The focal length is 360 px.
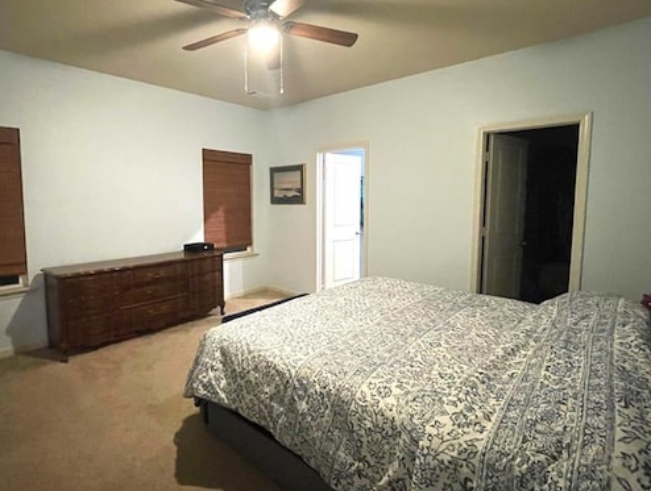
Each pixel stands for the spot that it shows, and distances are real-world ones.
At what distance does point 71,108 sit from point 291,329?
3000 millimetres

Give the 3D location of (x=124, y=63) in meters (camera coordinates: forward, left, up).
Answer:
(3.09, 1.81, 1.63)

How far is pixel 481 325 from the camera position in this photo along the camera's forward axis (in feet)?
6.61

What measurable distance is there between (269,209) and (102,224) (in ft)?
7.15

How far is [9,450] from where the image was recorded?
189cm

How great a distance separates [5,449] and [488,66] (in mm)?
4358

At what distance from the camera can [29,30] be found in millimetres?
2408

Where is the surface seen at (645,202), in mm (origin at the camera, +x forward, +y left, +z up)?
(2670, -2215, 307)

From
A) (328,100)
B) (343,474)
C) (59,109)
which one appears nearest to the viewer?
(343,474)

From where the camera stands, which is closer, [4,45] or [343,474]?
[343,474]

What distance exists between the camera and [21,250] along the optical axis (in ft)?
9.65

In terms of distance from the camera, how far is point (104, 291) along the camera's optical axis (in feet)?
10.1

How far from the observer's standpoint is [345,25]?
8.32 feet

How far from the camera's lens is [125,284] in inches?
127

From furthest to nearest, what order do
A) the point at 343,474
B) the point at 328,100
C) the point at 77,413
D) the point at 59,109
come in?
the point at 328,100
the point at 59,109
the point at 77,413
the point at 343,474

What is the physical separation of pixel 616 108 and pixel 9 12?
4.17 metres

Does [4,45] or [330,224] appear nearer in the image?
[4,45]

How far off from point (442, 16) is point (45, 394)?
3.78 m

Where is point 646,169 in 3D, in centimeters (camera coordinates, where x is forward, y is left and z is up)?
(265, -221, 53)

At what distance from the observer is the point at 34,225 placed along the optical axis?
118 inches

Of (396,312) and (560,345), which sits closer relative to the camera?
(560,345)

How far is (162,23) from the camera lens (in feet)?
7.80

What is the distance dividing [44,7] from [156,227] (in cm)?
219
